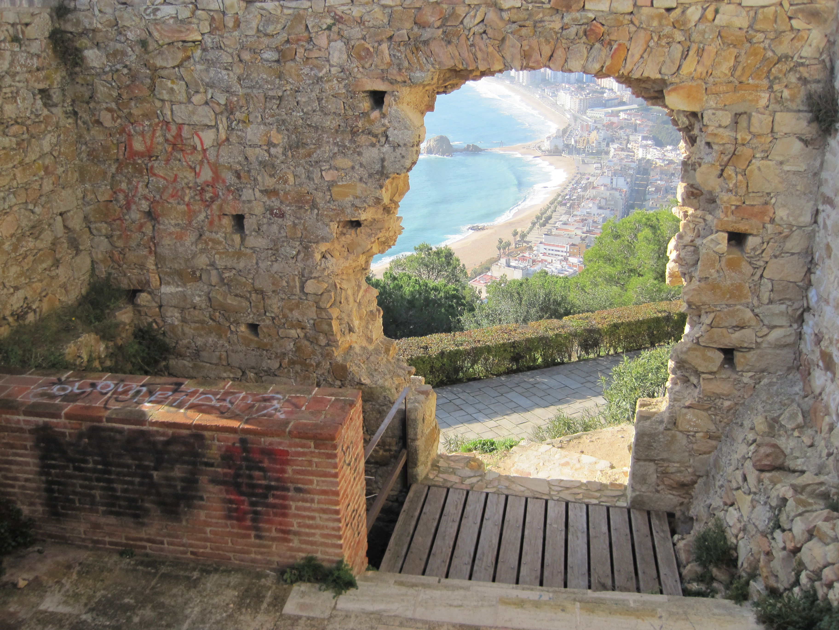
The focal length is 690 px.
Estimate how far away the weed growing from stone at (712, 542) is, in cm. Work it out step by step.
Opposite edges: (716, 516), (716, 566)
True size ~ 32.4 cm
Size in the image = 566 - 516 = 50 px
Distance from the camera = focal length * true size / size in the image = 690 * 32.4 / 50 = 447.1 cm
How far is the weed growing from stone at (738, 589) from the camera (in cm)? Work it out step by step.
Opposite edges: (738, 578), (738, 603)
True size ~ 14.4 cm
Size in the image = 603 - 578 = 25 px
Distance from the camera = focal length * true size / size in the image = 690 * 14.4 / 25 = 397.4 cm
